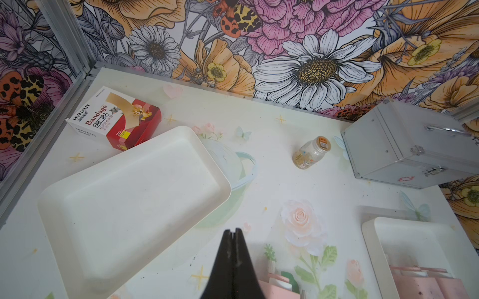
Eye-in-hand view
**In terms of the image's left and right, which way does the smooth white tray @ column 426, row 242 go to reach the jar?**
Left.

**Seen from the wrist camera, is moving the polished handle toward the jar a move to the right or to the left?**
Left.

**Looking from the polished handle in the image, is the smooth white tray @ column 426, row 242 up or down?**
Down.

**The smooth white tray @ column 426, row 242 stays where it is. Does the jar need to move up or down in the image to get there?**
Down.

